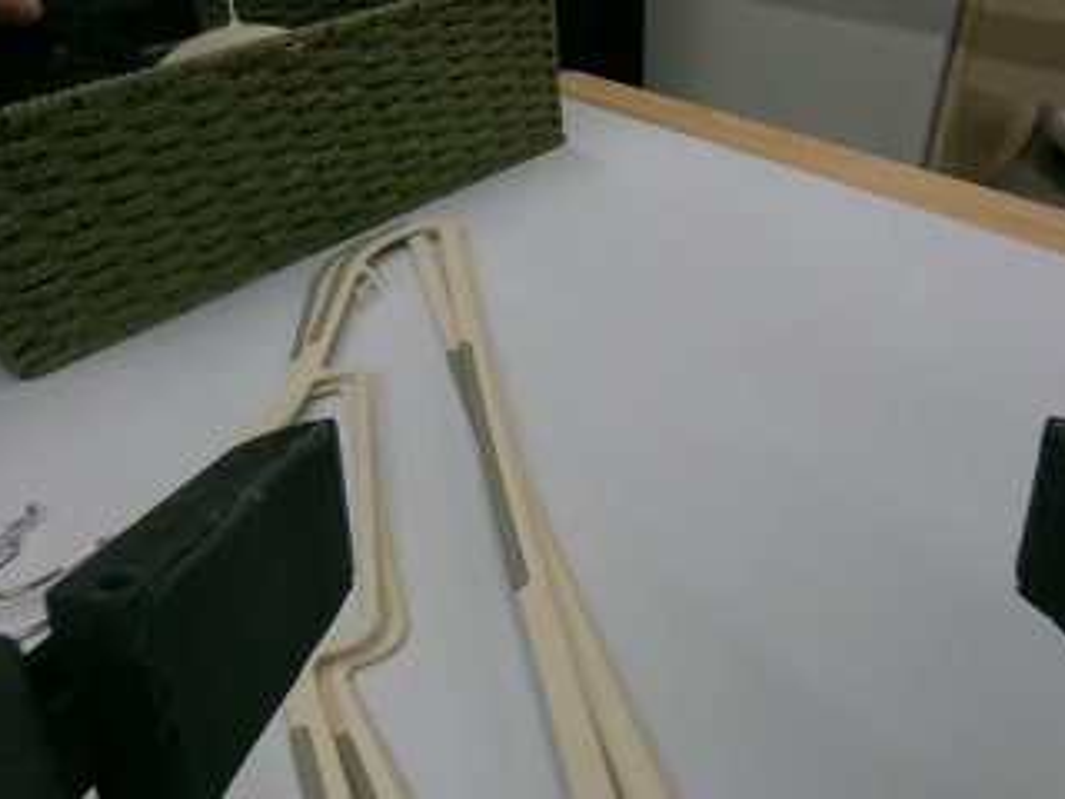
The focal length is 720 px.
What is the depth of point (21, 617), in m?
0.26
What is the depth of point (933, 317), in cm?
36.1
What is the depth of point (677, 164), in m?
0.51
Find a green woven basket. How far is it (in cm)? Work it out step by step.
Location: (118, 194)
Opposite edges: (204, 58), (284, 263)
Size in the image = sqrt((284 - 204)**2 + (263 - 58)**2) = 220 px
Physical size ~ 11.2 cm
Distance from the camera = focal length * physical size / size in the image = 720 * 11.2 / 220 = 36.7 cm
